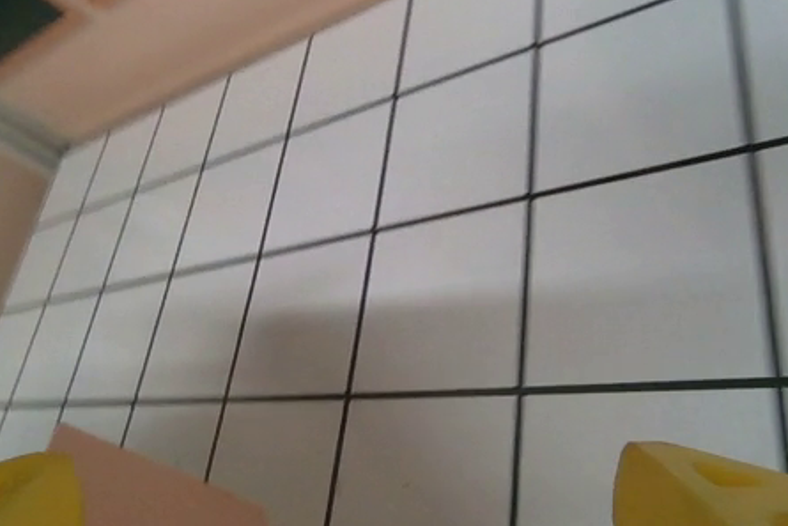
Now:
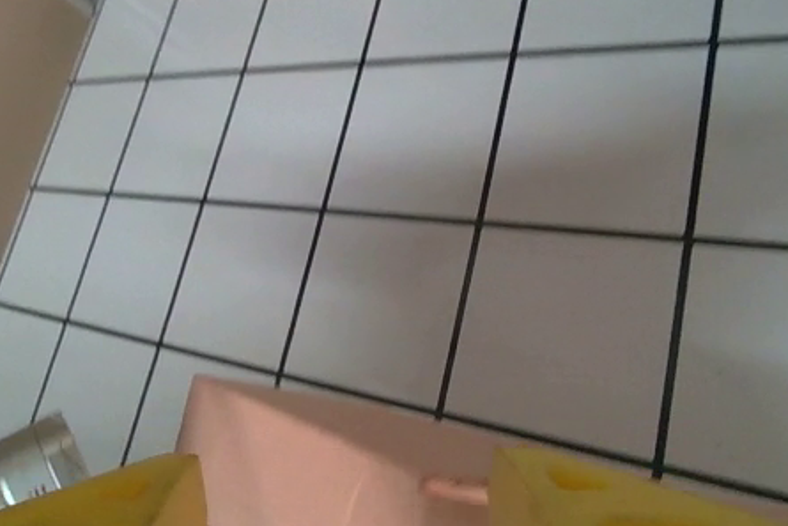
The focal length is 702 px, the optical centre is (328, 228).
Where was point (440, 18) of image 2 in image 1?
[249, 124]
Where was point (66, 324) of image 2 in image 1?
[9, 405]
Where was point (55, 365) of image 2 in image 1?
out of view
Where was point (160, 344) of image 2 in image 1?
[66, 405]
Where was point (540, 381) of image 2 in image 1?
[287, 357]
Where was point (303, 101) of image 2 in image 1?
[168, 203]
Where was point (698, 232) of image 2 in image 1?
[381, 224]
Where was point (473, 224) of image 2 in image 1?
[257, 258]
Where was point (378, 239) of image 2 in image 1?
[201, 286]
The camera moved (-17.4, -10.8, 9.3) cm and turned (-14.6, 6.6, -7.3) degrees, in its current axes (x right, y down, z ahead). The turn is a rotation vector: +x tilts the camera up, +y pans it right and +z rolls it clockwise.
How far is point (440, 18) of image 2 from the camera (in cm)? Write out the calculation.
Match in image 1: (249, 124)
Lens distortion: small
Without the rotation = (249, 124) rotated by (14.6, -6.6, 7.3) degrees = (183, -90)
Shift in x = 183 − 440 = -257 px
Pixels from centre = 183 − 328 = -145 px
Depth = (focal length × move right − pixels from centre × move ahead) ÷ shift = (702 × (-17.4) − (-145) × 9.3) ÷ (-257) = (-12214.8 − (-1348.5)) ÷ (-257) = -10866.3 ÷ (-257) = 42.3 cm
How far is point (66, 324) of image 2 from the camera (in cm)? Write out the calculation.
Match in image 1: (9, 405)
Lens distortion: small
Without the rotation = (9, 405) rotated by (14.6, -6.6, 7.3) degrees = (-95, 180)
Shift in x = -95 − 66 = -161 px
Pixels from centre = -95 − 328 = -423 px
Depth = (focal length × move right − pixels from centre × move ahead) ÷ shift = (702 × (-17.4) − (-423) × 9.3) ÷ (-161) = (-12214.8 − (-3933.9)) ÷ (-161) = -8280.9 ÷ (-161) = 51.4 cm
